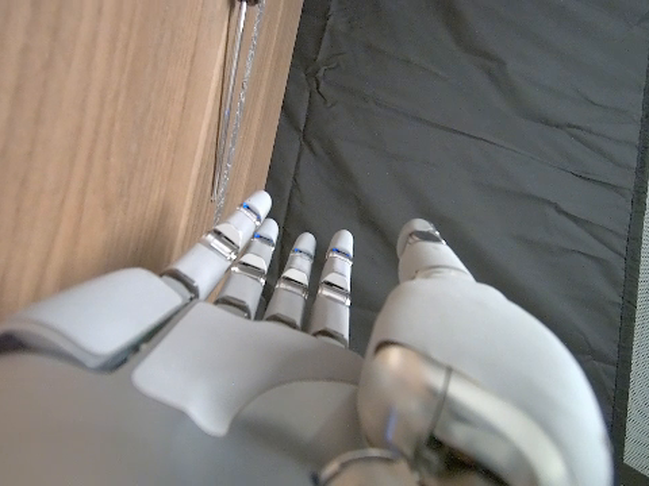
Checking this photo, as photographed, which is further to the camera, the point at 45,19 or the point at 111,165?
the point at 111,165

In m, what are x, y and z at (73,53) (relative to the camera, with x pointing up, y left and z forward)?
(0.061, 0.088, 0.102)

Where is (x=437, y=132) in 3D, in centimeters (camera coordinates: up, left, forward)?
(20.8, -23.0, 64.2)

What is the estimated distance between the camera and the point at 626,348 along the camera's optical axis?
670 millimetres

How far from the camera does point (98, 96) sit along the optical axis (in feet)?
0.38

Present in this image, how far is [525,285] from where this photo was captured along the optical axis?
2.112 ft

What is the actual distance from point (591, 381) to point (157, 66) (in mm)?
878

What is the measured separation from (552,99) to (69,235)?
2.907 feet

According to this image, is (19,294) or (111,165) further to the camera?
(111,165)

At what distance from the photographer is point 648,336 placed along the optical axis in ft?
2.22

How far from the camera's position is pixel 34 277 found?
0.10m

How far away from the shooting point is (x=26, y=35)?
85mm

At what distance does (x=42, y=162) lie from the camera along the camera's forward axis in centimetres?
9.7

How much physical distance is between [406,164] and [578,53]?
0.48m

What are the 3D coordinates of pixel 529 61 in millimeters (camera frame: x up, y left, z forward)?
(366, -445, 699)

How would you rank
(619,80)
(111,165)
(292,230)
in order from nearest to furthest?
(111,165), (292,230), (619,80)

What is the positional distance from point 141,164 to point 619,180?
3.075ft

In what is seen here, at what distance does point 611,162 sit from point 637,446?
55.9cm

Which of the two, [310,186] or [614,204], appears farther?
[614,204]

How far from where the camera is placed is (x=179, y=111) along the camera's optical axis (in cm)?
18.4

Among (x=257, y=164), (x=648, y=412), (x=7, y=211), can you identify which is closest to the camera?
(x=7, y=211)

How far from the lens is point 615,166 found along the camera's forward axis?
2.345 feet

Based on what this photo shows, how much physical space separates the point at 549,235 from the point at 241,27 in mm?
698
